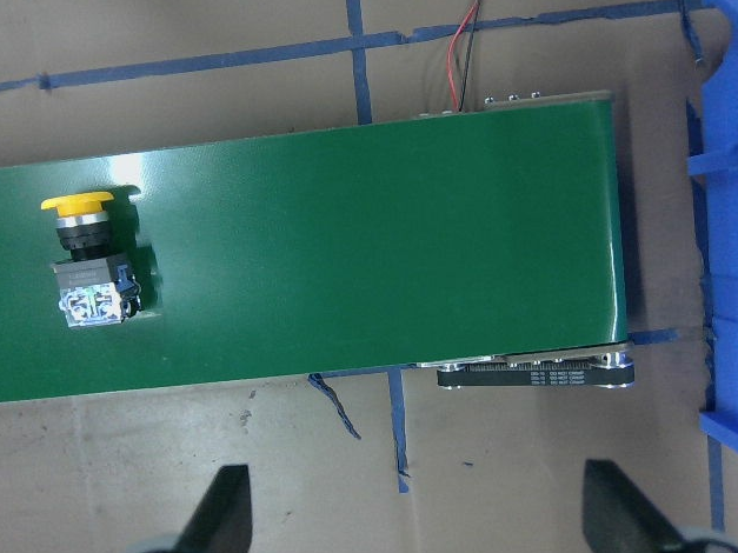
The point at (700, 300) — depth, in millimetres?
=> The point at (700, 300) sits about 405 mm away.
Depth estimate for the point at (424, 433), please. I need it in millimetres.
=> Maybe 421 mm.
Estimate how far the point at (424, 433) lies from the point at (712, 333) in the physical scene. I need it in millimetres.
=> It comes to 227 mm.
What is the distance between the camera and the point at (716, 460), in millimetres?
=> Maybe 416 mm.
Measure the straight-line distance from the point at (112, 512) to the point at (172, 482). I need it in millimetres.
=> Roughly 55 mm.
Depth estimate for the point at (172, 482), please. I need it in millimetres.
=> Depth: 430 mm.
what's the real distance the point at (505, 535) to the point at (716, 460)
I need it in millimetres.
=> It comes to 172 mm.
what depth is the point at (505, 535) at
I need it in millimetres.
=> 425 mm, roughly.
